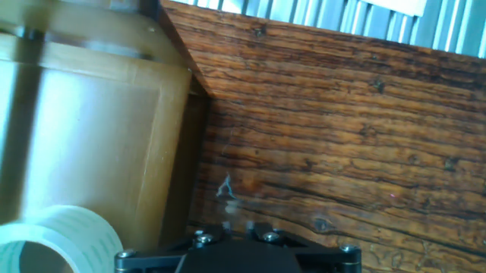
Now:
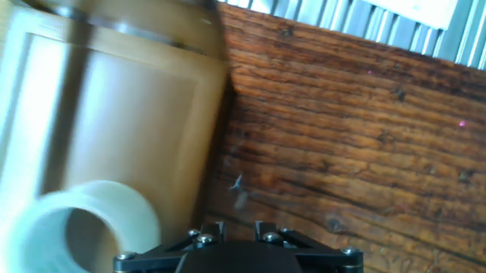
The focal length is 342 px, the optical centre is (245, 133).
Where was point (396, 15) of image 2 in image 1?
[369, 5]
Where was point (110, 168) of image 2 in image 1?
[71, 192]
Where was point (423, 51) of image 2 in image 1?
[399, 40]
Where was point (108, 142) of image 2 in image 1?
[66, 164]
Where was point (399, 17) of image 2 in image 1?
[372, 6]
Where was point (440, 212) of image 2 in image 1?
[428, 203]
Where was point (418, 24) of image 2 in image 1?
[392, 12]
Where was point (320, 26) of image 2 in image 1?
[294, 22]
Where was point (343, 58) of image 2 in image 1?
[319, 54]
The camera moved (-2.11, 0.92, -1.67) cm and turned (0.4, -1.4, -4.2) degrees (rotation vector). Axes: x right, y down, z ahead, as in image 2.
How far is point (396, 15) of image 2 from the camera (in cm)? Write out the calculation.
In image 1: (369, 5)
Lens distortion: small
Without the rotation = (369, 5) rotated by (-0.4, 1.4, 4.2) degrees = (387, 16)
Disparity in x = 387 - 396 = -9 px, too small to triangulate
Depth by eye ≈ 58.5 cm
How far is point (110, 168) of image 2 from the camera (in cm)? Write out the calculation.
In image 1: (71, 192)
Lens distortion: small
Without the rotation = (71, 192) rotated by (-0.4, 1.4, 4.2) degrees = (77, 181)
Disparity in x = 77 - 110 = -33 px
Pixels from centre = 77 - 245 = -168 px
Depth = (focal length × move right - pixels from centre × move ahead) / disparity = (342 × (-2.11) - (-168) × (-1.67)) / (-33) = (-721.62 - 280.56) / (-33) = -1002.18 / (-33) = 30.4 cm
